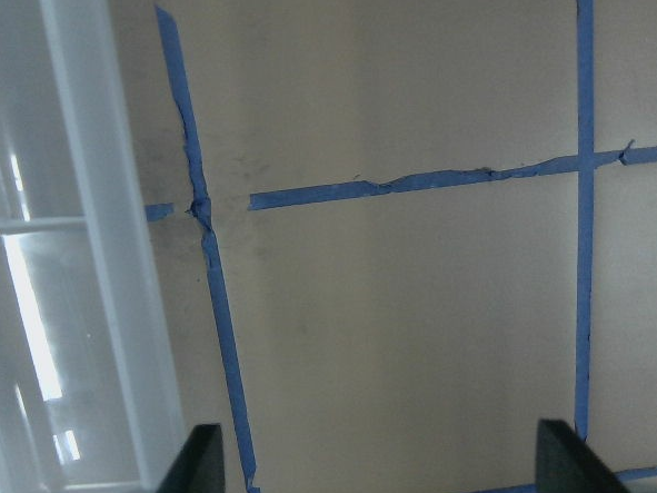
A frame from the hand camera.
Along the camera's viewing axis, point x=162, y=33 is 29.0 cm out.
The z-distance from the camera to point x=655, y=120 is 31.2 cm.
Point x=45, y=6 lies at roughly 28.4 cm from the camera.
From the look of it, point x=571, y=424 is 36.8 cm from the camera.
The vector from point x=162, y=33 to point x=180, y=278 has a length of 14.5 cm.
The range from the camera to point x=197, y=361 is 34.4 cm.
The depth of point x=180, y=278 is 32.8 cm.
